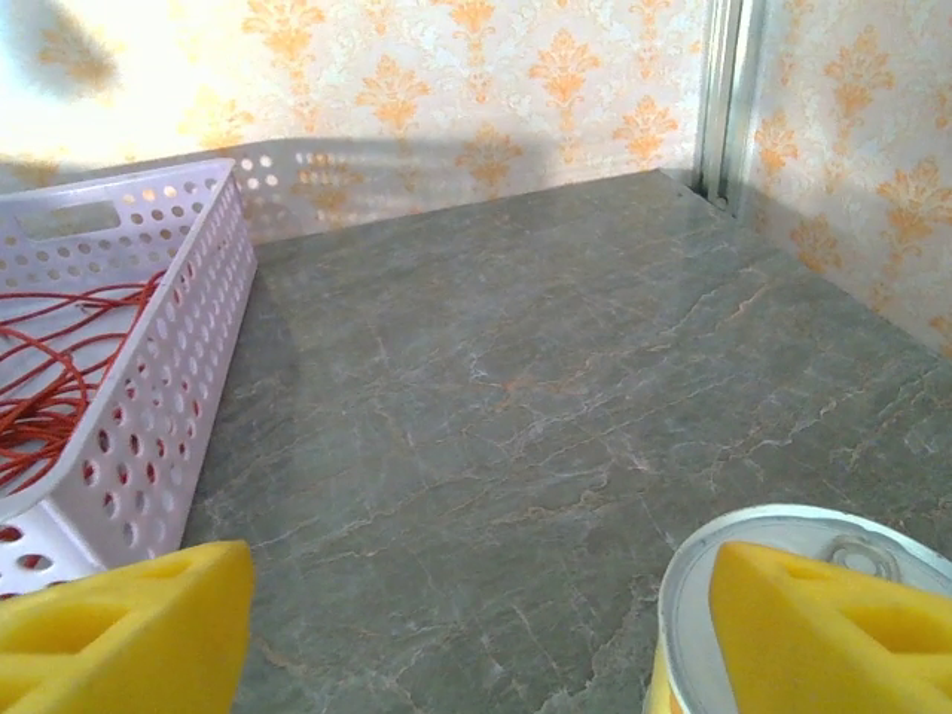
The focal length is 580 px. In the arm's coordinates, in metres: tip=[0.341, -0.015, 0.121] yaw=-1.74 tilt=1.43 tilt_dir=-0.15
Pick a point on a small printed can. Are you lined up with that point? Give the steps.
Small printed can: at (689, 677)
Where the gripper would land if lowered vertically: below the image
Offset right in the image: about 0.036 m
Offset up in the image: about 0.003 m
Image right, in the arm's axes = (cos(yaw), sin(yaw)) = (cos(-1.74), sin(-1.74)) = (-0.168, -0.986)
Image up, in the arm's axes = (-sin(yaw), cos(yaw)) = (0.986, -0.168)
Move = offset right * image right + offset up * image up = 0.036 * (-0.168, -0.986) + 0.003 * (0.986, -0.168) = (-0.003, -0.036) m
Target = tip + move = (0.341, -0.015) + (-0.003, -0.036) = (0.338, -0.051) m
Length of the move = sqrt((-0.003)^2 + (-0.036)^2) = 0.036 m
Lined up (within 0.02 m)? 0.036 >= 0.02, so no
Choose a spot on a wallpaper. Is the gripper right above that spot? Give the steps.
Wallpaper: at (851, 148)
Where the gripper would land if lowered vertically: below the image
Offset right in the image: about 0.247 m
Offset up in the image: about 0.347 m
Image right, in the arm's axes = (cos(yaw), sin(yaw)) = (cos(-1.74), sin(-1.74)) = (-0.168, -0.986)
Image up, in the arm's axes = (-sin(yaw), cos(yaw)) = (0.986, -0.168)
Move = offset right * image right + offset up * image up = 0.247 * (-0.168, -0.986) + 0.347 * (0.986, -0.168) = (0.301, -0.302) m
Target = tip + move = (0.341, -0.015) + (0.301, -0.302) = (0.642, -0.317) m
Length of the move = sqrt(0.301^2 + (-0.302)^2) = 0.426 m
Lined up (within 0.02 m)? 0.426 >= 0.02, so no
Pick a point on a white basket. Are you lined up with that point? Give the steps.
White basket: at (78, 524)
Where the gripper would land if lowered vertically: below the image
Offset right in the image: about -0.124 m
Offset up in the image: about 0.053 m
Image right, in the arm's axes = (cos(yaw), sin(yaw)) = (cos(-1.74), sin(-1.74)) = (-0.168, -0.986)
Image up, in the arm's axes = (-sin(yaw), cos(yaw)) = (0.986, -0.168)
Move = offset right * image right + offset up * image up = -0.124 * (-0.168, -0.986) + 0.053 * (0.986, -0.168) = (0.073, 0.113) m
Target = tip + move = (0.341, -0.015) + (0.073, 0.113) = (0.414, 0.098) m
Length of the move = sqrt(0.073^2 + 0.113^2) = 0.135 m
Lined up (within 0.02 m)? 0.135 >= 0.02, so no
